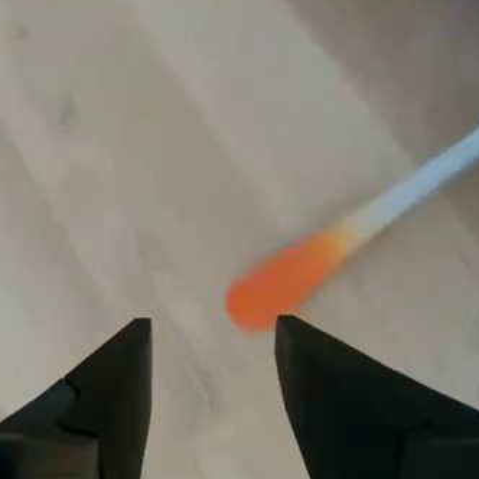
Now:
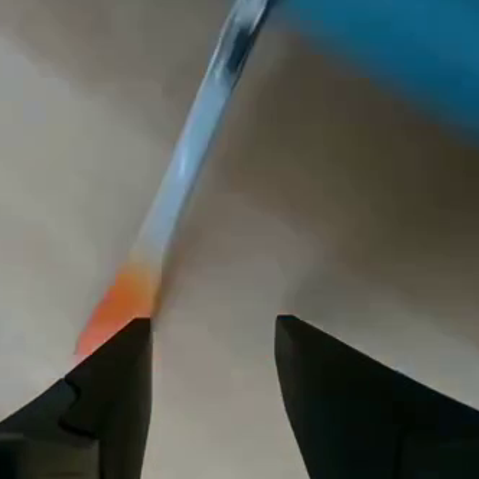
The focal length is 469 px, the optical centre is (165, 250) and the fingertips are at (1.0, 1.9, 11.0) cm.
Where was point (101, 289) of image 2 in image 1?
[281, 247]
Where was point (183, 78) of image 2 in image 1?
[454, 112]
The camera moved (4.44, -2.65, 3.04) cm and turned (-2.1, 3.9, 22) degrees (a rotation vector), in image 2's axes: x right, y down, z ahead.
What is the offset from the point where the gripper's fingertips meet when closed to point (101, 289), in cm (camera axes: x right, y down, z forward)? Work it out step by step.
Same point in image 1: (281, 247)
Lens distortion: small
Without the rotation = (281, 247) rotated by (2.1, -3.9, -22) degrees = (236, 194)
Disparity in x = 236 − 101 = 135 px
Pixels from centre = 236 − 165 = 71 px
Depth = (focal length × move right − pixels from centre × move ahead) / disparity = (469 × 4.44 − 71 × 3.04) / 135 = (2082.36 − 215.84) / 135 = 1866.52 / 135 = 13.8 cm
Right of the camera = (x − centre x) × depth / focal length = (101 − 165) × 13.8 / 469 = -1.9 cm
Down from the camera = (y − centre y) × depth / focal length = (289 − 250) × 13.8 / 469 = 1.1 cm
From the fingertips = (right, down, depth) − fingertips = (-1.9, 1.1, 13.8) − (1.0, 1.9, 11.0) = (-2.9, -0.8, 2.8) cm
Between the fingers? no
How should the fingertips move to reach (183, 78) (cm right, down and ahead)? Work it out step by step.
Same point in image 1: (454, 112)
Lens distortion: small
Without the rotation = (454, 112) rotated by (2.1, -3.9, -22) degrees = (343, 8)
Disparity in x = 343 − 183 = 160 px
Pixels from centre = 343 − 165 = 178 px
Depth = (focal length × move right − pixels from centre × move ahead) / disparity = (469 × 4.44 − 178 × 3.04) / 160 = (2082.36 − 541.12) / 160 = 1541.24 / 160 = 9.6 cm
Right of the camera = (x − centre x) × depth / focal length = (183 − 165) × 9.6 / 469 = 0.4 cm
Down from the camera = (y − centre y) × depth / focal length = (78 − 250) × 9.6 / 469 = -3.5 cm
From the fingertips = (right, down, depth) − fingertips = (0.4, -3.5, 9.6) − (1.0, 1.9, 11.0) = (-0.6, -5.4, -1.4) cm
Between the fingers? no
